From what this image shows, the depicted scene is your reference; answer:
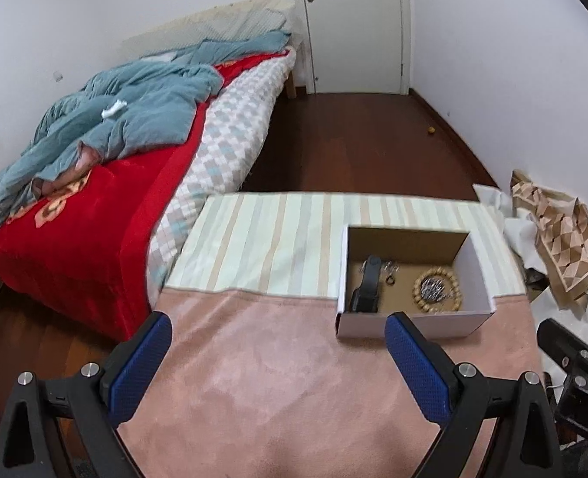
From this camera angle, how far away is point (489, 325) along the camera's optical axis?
277 millimetres

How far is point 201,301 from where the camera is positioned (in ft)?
1.13

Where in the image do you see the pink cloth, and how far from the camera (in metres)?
(275, 376), 0.275 metres

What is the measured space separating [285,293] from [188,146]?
440mm

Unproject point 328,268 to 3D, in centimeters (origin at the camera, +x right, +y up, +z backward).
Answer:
(4.8, -4.0, -36.9)

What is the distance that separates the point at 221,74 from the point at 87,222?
1.00 metres

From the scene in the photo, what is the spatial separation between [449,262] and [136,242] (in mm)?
477

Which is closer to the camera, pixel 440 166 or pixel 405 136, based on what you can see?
pixel 440 166

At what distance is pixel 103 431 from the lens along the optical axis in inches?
1.53

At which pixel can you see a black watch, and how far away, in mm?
[367, 287], 289 mm

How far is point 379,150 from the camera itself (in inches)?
54.09

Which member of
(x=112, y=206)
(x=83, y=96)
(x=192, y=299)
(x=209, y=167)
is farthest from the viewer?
(x=83, y=96)

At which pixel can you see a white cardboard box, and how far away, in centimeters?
[367, 326], 26.6 centimeters

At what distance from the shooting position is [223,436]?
0.23 metres

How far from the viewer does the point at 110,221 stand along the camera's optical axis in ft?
1.29

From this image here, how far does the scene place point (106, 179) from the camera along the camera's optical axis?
1.641 feet

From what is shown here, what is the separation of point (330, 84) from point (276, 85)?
1236 millimetres

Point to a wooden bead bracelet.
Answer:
(438, 286)

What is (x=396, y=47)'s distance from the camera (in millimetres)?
1680

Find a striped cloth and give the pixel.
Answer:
(275,237)

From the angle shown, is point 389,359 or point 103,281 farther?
point 103,281

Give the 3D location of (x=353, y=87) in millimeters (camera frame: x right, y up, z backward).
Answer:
(542, 1328, -2031)

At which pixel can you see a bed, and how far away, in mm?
(80,202), 451 mm
